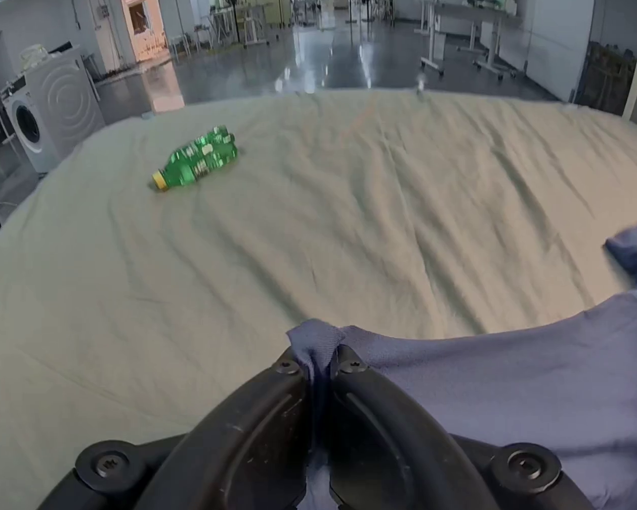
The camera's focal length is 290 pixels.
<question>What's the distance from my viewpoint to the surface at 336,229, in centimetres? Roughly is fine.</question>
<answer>Around 34 centimetres</answer>
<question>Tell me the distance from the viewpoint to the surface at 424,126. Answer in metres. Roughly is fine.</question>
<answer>Around 0.52 metres</answer>
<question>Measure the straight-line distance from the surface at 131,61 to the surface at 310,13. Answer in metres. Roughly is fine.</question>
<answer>Around 4.29 metres</answer>
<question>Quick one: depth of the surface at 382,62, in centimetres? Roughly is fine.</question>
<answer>Around 267 centimetres</answer>
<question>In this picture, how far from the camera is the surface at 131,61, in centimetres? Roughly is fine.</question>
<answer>Around 467 centimetres</answer>
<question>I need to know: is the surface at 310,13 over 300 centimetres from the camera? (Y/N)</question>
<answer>Y</answer>
